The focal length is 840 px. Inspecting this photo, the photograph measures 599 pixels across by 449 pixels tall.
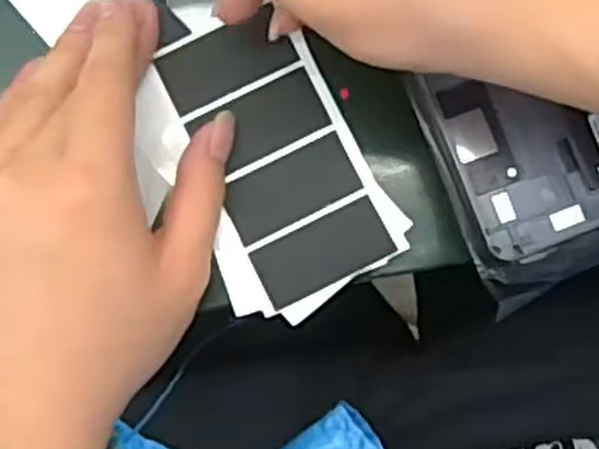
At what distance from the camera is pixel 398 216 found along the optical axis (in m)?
0.311

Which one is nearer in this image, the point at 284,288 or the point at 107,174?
the point at 107,174

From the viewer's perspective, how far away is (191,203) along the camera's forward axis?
292 mm

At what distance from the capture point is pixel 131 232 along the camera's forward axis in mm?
270

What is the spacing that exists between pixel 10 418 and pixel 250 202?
110 millimetres

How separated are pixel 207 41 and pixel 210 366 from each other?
0.197 m

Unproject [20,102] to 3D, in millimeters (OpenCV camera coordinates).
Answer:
(-97, -42, 296)

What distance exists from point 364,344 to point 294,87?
8.15 inches

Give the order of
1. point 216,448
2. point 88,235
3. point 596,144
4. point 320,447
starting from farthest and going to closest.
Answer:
1. point 216,448
2. point 320,447
3. point 596,144
4. point 88,235

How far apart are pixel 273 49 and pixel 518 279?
12.4 cm

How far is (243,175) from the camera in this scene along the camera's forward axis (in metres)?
0.314

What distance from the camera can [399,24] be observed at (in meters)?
0.230

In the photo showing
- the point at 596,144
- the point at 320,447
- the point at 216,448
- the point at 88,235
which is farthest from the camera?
the point at 216,448

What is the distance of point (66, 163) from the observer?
259mm

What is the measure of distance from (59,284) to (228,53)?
0.110m

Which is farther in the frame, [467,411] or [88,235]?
[467,411]

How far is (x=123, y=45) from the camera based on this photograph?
0.287m

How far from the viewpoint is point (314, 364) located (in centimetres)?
46.6

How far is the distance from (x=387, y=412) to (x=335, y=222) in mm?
170

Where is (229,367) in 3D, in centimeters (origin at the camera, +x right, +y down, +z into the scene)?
(-3.7, 7.6, 45.3)

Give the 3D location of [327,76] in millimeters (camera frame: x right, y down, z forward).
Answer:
(11, -56, 317)

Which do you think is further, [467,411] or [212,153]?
[467,411]

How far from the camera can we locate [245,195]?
0.315 metres
